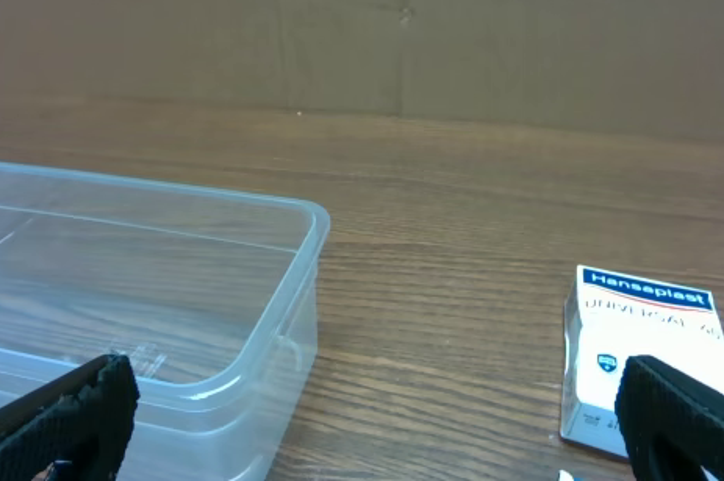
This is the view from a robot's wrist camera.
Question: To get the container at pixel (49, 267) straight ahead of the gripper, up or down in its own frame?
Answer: Down

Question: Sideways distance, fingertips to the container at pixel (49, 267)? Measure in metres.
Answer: Left: 0.231m

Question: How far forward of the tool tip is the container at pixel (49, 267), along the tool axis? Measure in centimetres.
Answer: 23.4cm

